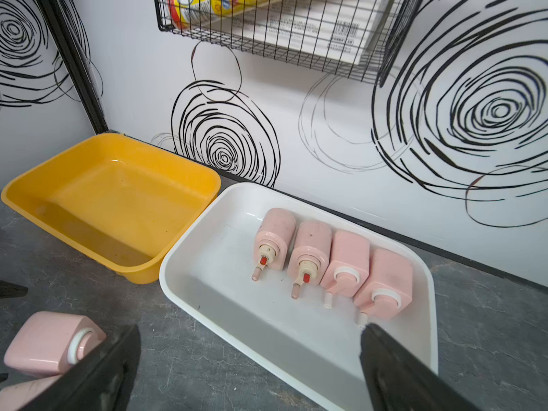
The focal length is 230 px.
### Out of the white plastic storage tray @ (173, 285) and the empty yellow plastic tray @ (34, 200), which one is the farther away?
empty yellow plastic tray

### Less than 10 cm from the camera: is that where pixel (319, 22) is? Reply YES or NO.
NO

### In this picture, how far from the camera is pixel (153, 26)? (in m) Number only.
0.467

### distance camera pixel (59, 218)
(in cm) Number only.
41.4

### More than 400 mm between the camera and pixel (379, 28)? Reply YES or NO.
NO

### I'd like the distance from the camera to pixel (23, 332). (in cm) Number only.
22.9

